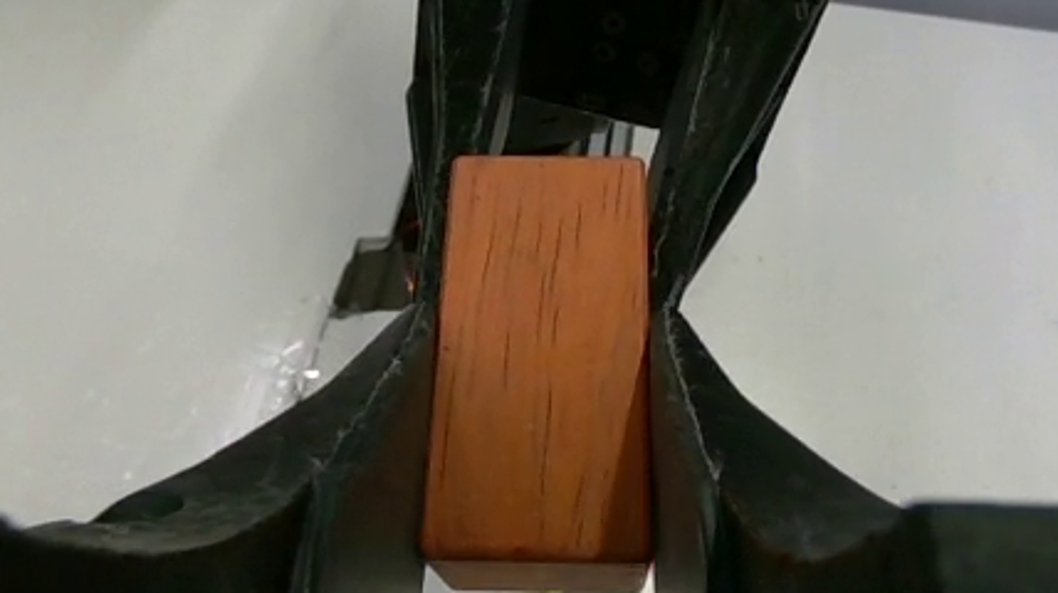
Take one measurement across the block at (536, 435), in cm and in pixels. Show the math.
True span ≈ 6.3 cm
Endpoints: (536, 154), (536, 591)
Span in the image = 591 - 154 = 437 px
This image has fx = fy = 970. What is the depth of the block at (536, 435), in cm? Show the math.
Depth = focal length · true span / span in the image = 970 · 6.3 / 437 = 14.0 cm
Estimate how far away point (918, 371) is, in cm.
56.4
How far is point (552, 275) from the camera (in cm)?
14.3
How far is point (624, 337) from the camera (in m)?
0.138
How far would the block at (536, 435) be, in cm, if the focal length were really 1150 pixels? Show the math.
Depth = focal length · true span / span in the image = 1150 · 6.3 / 437 = 16.6 cm
